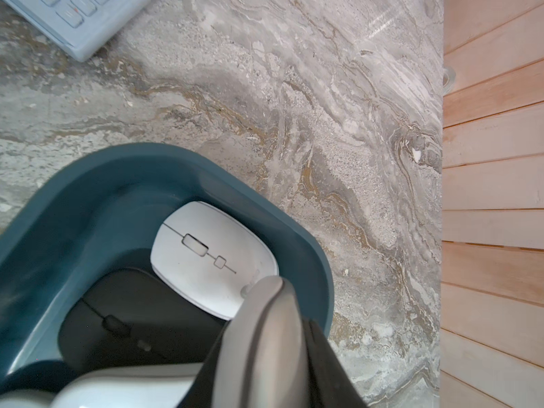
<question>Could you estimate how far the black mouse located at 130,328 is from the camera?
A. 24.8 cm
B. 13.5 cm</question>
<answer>B</answer>
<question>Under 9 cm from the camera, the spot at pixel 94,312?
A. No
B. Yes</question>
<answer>A</answer>
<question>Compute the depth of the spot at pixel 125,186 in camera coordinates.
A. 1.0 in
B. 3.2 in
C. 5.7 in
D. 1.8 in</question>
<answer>C</answer>
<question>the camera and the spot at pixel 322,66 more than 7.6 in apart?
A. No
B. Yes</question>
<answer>B</answer>
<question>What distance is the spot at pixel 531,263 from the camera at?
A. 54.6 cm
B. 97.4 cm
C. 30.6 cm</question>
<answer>C</answer>
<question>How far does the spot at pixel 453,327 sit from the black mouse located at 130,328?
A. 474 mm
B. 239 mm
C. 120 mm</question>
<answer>A</answer>
